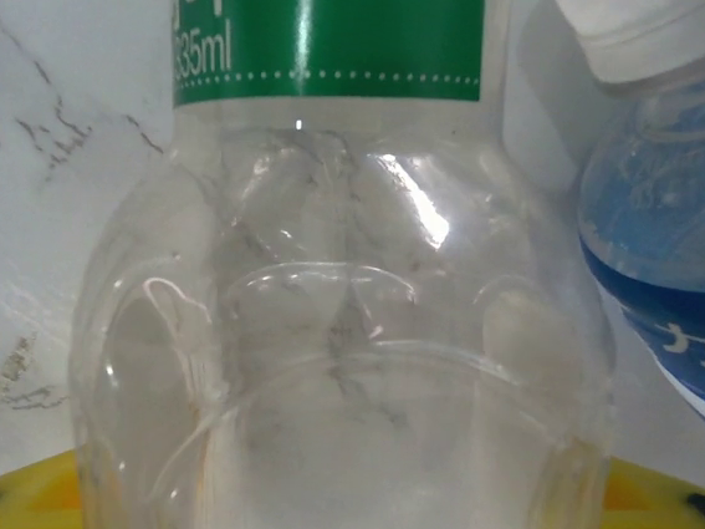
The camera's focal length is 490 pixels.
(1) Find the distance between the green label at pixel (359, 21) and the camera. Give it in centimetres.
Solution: 7.8 cm.
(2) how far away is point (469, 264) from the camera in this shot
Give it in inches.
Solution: 4.1 in.
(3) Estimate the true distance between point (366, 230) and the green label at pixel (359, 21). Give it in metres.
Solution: 0.038 m.
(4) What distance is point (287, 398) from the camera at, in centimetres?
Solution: 10.3 cm.
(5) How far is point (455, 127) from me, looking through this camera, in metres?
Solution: 0.096 m.
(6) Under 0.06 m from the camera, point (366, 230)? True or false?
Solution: False.
